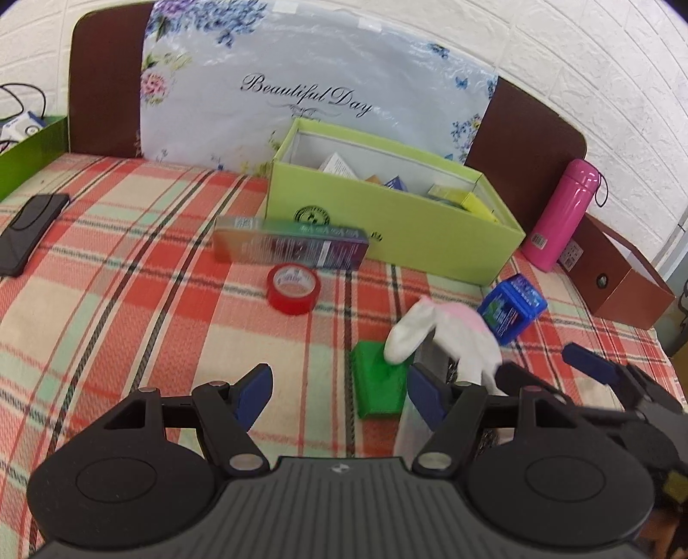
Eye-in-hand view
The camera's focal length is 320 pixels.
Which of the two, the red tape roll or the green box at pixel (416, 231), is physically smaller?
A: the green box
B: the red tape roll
B
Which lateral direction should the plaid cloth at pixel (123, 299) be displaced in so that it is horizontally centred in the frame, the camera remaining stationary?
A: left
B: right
B
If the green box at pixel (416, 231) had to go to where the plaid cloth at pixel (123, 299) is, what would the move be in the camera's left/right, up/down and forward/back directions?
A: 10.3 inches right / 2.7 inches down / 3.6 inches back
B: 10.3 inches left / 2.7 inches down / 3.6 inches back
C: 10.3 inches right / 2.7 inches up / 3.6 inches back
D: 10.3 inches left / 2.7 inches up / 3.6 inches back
B
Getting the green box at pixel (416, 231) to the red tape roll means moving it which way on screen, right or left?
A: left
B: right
A
